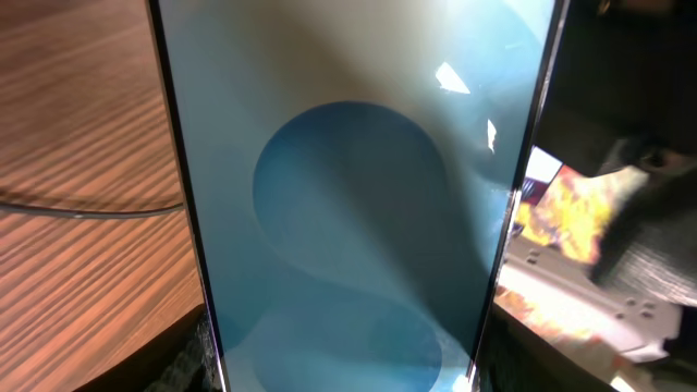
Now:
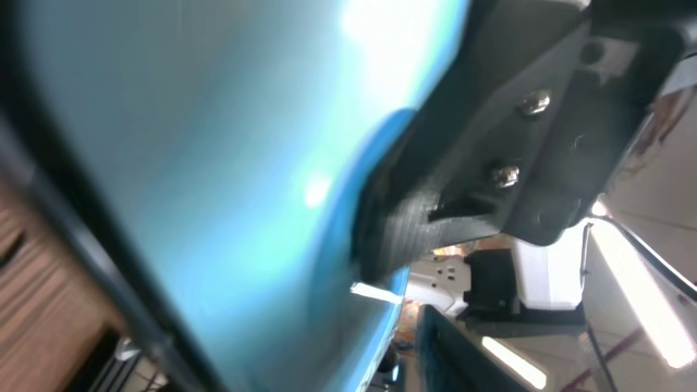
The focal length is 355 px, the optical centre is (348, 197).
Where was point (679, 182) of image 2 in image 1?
out of view
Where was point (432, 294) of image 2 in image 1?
[614, 326]
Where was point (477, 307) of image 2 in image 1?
[675, 364]
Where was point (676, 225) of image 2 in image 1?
out of view
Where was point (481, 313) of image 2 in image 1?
[682, 374]
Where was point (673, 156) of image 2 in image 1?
out of view
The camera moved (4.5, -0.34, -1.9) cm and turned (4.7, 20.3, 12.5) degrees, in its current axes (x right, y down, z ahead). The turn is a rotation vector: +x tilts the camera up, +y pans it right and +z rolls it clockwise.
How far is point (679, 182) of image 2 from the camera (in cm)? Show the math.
In image 1: out of view, so can't triangulate
Depth by eye ~ 162.0 cm
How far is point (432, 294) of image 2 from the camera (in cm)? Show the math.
In image 1: (614, 326)
Lens distortion: small
Corrected for the turn = (614, 326) rotated by (-4.7, -20.3, -12.5) degrees = (478, 294)
Disparity in x = 478 - 432 = 46 px
Pixels from centre = 478 - 348 = 130 px
Depth = (focal length * move right - pixels from centre * move ahead) / disparity = (355 * 4.5 - 130 * (-1.9)) / 46 = (1597.5 - (-247)) / 46 = 1844.5 / 46 = 40.1 cm
